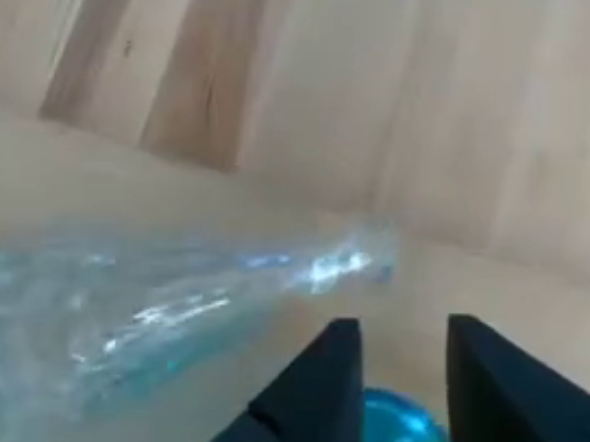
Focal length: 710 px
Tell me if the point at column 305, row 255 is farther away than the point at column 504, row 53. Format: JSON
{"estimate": false}
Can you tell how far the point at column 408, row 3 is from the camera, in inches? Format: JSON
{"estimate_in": 14.2}
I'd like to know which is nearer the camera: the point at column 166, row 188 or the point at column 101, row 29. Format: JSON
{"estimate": "point at column 166, row 188"}
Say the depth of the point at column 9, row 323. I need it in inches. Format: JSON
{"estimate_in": 10.4}
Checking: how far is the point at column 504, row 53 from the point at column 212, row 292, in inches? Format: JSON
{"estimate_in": 8.1}
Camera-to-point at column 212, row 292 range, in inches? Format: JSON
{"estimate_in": 11.1}
